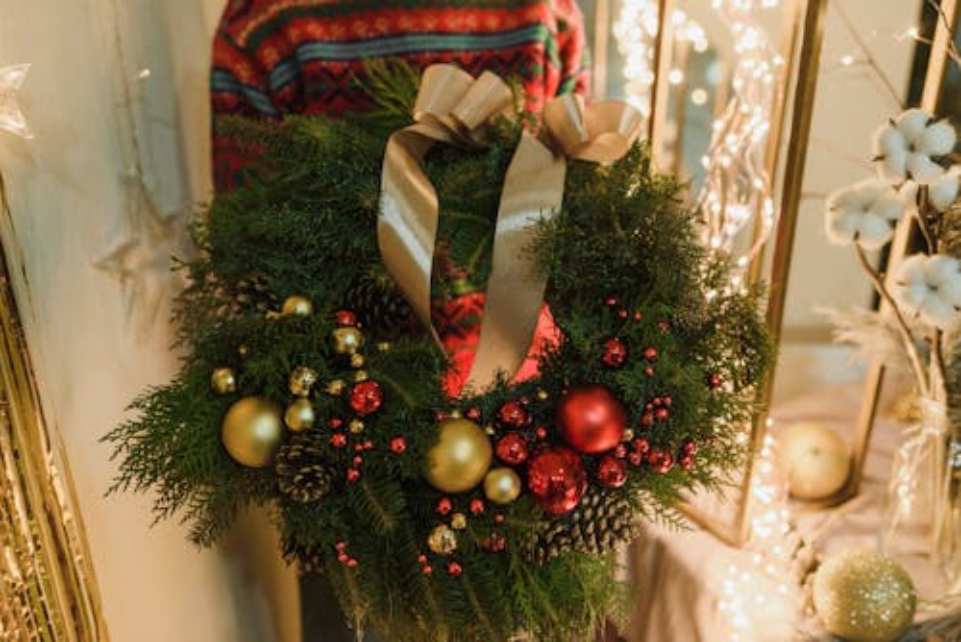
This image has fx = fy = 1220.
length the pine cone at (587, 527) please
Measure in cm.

8.6 centimetres.

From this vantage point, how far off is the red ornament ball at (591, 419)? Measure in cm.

91.8 centimetres.

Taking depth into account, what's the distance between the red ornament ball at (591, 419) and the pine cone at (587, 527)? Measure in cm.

9.7 centimetres.

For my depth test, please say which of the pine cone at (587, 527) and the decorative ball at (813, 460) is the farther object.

The decorative ball.

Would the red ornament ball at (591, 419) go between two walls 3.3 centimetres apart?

No.

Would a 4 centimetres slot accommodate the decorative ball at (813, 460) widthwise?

No.

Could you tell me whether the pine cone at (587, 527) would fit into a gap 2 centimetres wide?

No.

